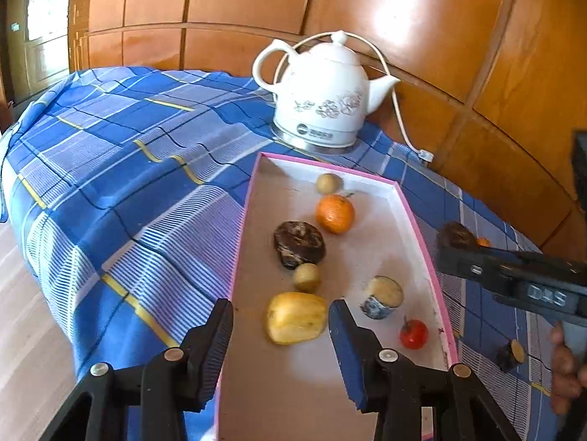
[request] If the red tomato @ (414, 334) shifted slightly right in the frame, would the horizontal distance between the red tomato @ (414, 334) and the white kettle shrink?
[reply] no
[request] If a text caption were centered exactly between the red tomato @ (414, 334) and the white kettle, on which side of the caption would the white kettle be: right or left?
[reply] left
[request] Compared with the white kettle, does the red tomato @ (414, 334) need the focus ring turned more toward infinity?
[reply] no
